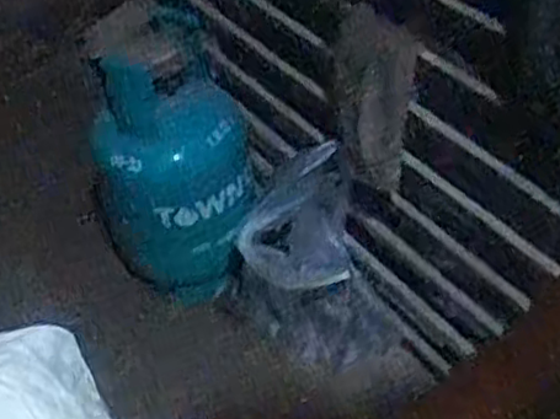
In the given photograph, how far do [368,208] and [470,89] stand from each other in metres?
0.35

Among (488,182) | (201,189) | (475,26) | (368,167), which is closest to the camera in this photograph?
(475,26)

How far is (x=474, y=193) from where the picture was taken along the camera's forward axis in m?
1.15

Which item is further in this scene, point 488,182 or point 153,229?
point 153,229

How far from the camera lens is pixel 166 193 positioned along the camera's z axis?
1389mm

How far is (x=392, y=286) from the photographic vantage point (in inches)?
58.00

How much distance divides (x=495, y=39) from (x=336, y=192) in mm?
405

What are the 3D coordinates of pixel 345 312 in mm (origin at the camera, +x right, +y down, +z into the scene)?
(120, 190, 1495)

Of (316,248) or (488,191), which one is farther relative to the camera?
(316,248)

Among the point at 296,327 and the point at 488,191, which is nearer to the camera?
the point at 488,191

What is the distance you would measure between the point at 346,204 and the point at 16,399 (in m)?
0.87

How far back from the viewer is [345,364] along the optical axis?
60.51 inches

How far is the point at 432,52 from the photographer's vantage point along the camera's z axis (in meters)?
1.06

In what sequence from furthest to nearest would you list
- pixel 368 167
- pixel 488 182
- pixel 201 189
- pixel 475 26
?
pixel 201 189, pixel 368 167, pixel 488 182, pixel 475 26

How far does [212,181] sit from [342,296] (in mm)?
317

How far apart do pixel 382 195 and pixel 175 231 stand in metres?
0.37

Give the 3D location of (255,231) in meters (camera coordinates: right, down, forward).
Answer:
(-0.043, 0.039, 1.420)

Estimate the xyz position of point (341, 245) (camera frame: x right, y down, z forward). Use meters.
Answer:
(0.105, 0.061, 1.382)

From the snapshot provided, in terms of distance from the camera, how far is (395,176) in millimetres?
1312

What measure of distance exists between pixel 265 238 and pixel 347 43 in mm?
430

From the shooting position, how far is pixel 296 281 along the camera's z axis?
1.39m

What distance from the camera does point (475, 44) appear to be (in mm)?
1034

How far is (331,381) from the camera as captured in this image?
1.55 metres
